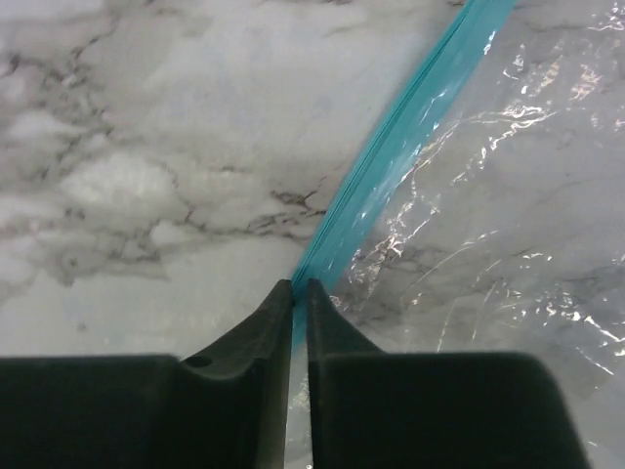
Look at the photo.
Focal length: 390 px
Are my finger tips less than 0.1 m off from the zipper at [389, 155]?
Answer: Yes
